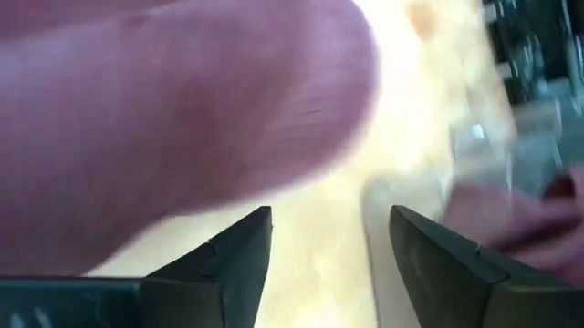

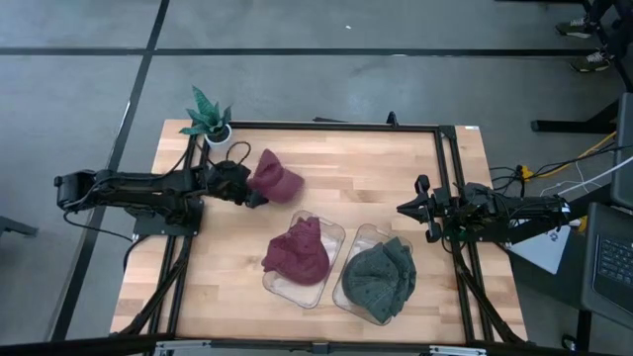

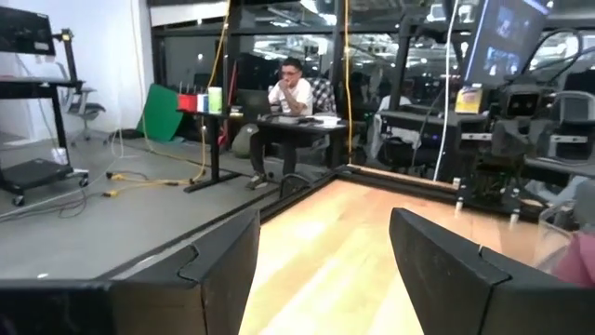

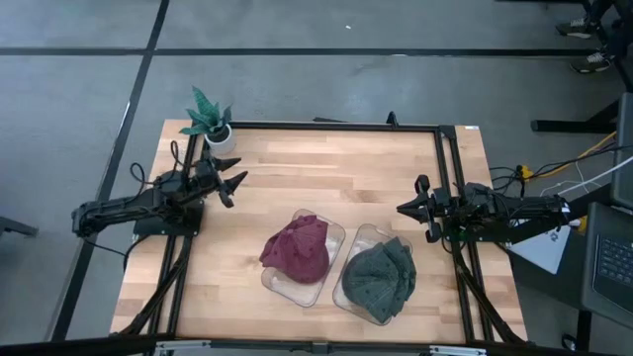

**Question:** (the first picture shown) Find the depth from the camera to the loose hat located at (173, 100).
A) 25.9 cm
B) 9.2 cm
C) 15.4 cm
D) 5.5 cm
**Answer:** C

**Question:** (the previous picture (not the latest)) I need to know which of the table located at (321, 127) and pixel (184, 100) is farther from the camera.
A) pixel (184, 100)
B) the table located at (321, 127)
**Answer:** A

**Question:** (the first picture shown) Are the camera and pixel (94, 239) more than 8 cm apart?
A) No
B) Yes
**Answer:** B

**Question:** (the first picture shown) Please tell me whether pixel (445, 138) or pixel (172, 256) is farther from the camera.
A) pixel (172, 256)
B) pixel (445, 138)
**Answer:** B

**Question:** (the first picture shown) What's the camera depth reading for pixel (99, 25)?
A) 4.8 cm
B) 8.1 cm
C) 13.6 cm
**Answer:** C

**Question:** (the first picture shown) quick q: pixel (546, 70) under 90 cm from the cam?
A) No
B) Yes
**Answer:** B

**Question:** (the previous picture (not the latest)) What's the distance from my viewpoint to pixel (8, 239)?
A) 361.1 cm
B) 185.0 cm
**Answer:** B

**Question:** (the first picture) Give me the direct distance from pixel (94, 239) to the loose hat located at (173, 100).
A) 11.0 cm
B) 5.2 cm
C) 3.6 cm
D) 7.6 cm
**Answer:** D

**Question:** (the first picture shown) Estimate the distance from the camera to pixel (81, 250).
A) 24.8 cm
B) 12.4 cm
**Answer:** B

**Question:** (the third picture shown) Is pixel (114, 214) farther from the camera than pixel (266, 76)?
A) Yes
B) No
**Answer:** B

